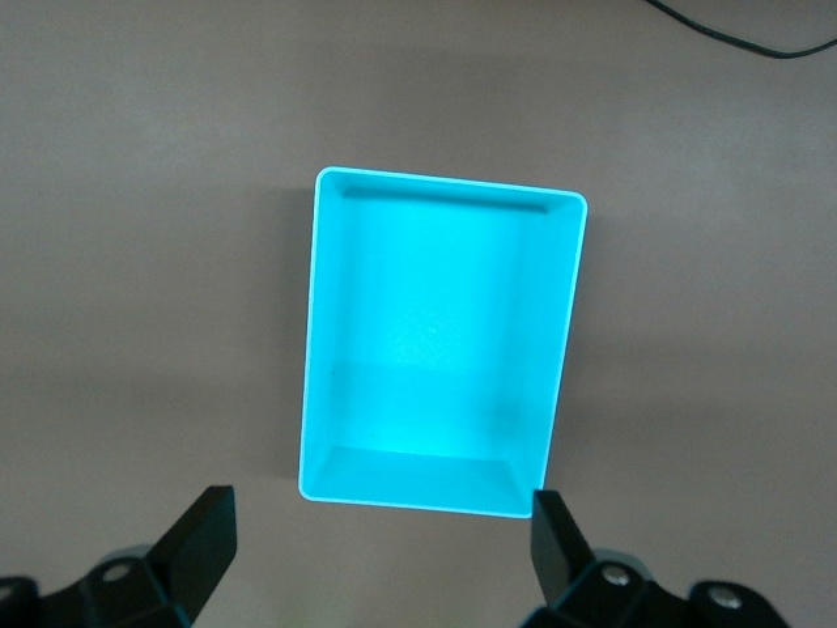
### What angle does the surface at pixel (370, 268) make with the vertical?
89 degrees

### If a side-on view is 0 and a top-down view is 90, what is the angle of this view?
80 degrees

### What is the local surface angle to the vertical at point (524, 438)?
5 degrees

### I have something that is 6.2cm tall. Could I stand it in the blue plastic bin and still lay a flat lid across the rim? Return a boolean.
true

